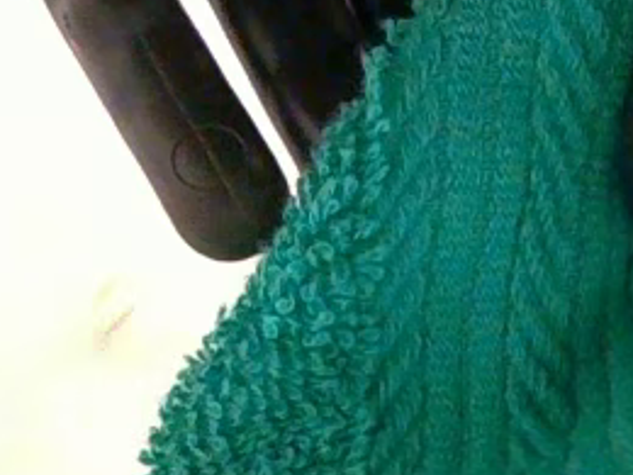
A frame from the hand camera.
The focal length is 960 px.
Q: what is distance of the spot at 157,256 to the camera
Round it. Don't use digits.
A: Twenty-two inches.
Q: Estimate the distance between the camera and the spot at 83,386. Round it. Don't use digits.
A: Twenty-one inches.
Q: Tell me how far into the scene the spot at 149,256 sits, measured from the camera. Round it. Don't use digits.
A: Twenty-two inches.
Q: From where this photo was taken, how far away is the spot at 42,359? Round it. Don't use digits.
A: Twenty-one inches.
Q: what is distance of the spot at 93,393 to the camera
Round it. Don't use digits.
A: Twenty-one inches.
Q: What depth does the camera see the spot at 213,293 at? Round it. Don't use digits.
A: Twenty-two inches.
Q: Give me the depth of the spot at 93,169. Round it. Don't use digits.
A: Twenty-two inches.
